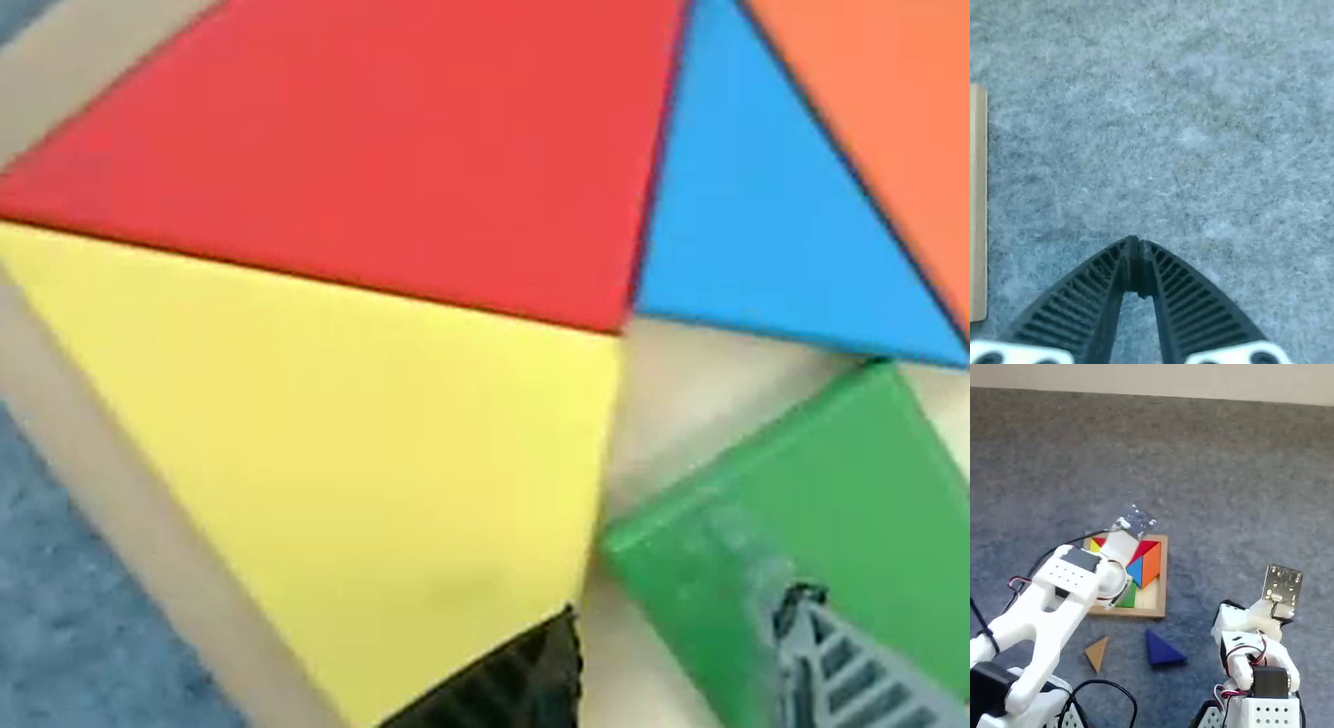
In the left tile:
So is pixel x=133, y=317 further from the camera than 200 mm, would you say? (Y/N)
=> N
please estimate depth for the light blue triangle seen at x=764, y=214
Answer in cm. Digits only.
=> 12.0
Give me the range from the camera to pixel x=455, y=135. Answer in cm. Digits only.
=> 12.5
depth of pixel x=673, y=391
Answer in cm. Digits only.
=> 13.1
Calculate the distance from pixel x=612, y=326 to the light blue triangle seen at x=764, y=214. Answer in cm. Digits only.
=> 1.8
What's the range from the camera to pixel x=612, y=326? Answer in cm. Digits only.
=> 12.4
